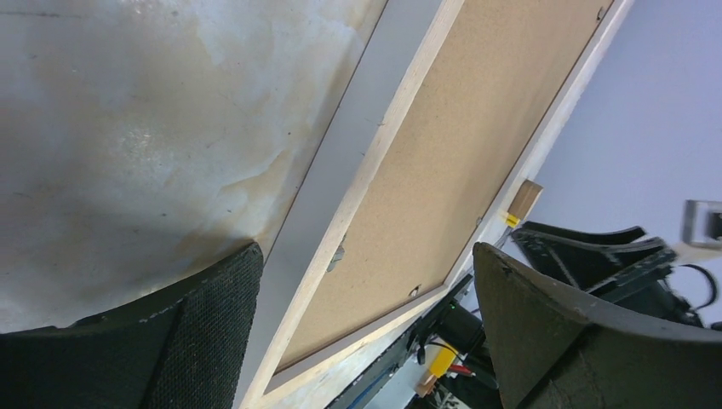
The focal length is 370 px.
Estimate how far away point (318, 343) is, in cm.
23.4
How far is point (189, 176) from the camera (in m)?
0.11
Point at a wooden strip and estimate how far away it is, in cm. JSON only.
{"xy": [417, 20], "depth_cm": 12.9}
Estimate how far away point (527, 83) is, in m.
0.33
